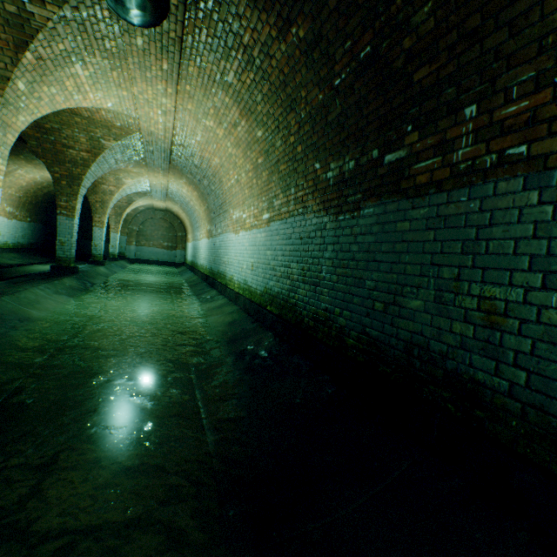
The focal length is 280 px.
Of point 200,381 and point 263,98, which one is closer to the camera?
point 200,381

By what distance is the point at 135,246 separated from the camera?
2297 cm

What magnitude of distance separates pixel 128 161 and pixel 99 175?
3.63ft

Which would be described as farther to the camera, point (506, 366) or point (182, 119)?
point (182, 119)

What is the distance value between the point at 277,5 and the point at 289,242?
113 inches

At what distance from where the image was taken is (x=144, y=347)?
4516mm

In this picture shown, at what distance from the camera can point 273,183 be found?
522 centimetres

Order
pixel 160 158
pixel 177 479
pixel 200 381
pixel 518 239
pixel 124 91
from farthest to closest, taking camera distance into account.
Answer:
pixel 160 158 → pixel 124 91 → pixel 200 381 → pixel 177 479 → pixel 518 239

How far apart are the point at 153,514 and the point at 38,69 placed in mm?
6198

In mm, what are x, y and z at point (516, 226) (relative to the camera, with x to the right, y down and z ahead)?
(1406, -306, 1645)

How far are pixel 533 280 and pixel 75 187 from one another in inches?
438

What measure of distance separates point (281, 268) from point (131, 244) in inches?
856

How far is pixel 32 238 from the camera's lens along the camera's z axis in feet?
58.9

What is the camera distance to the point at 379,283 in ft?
8.65

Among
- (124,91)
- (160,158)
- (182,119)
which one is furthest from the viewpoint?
(160,158)

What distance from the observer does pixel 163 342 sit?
16.0 ft

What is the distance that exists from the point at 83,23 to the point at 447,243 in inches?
221

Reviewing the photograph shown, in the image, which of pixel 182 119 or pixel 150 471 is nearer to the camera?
pixel 150 471

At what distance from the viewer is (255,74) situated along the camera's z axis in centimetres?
416

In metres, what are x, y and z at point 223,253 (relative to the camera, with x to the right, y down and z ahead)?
(-1.86, -0.84, 9.39)

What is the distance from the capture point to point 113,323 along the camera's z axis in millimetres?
5699

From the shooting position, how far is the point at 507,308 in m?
1.66

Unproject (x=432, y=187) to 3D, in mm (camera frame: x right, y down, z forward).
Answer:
(1200, -711, 2176)
